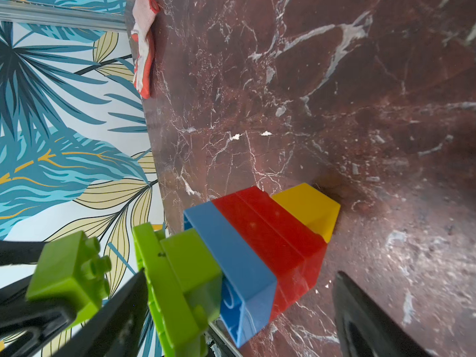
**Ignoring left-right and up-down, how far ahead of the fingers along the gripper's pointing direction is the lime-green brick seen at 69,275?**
0.7 cm

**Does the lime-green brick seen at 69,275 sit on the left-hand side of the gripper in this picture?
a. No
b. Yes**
b.

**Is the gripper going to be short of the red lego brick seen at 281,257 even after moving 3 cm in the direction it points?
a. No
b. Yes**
a.

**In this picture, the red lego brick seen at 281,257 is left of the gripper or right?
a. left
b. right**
b.

